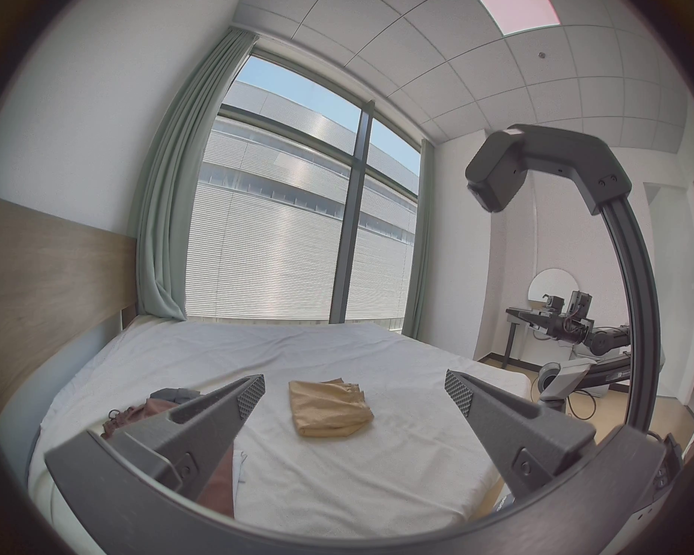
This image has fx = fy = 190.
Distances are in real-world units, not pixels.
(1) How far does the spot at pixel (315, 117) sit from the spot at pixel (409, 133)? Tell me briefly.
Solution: Around 1.44 metres, point to point.
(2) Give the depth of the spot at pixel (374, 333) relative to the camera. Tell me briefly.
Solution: Roughly 1.56 metres from the viewpoint.
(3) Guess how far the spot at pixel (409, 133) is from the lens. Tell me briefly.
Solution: Around 2.27 metres.
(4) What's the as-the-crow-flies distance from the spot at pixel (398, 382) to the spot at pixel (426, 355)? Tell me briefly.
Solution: About 0.50 metres apart.
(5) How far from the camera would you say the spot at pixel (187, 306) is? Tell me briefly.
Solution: About 1.09 metres from the camera.
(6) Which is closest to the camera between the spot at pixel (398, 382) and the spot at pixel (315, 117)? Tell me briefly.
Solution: the spot at pixel (398, 382)
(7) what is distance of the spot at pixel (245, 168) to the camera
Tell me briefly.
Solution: 1.29 metres from the camera.
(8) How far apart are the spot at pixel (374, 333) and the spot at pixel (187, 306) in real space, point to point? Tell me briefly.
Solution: Best guess: 1.43 metres.
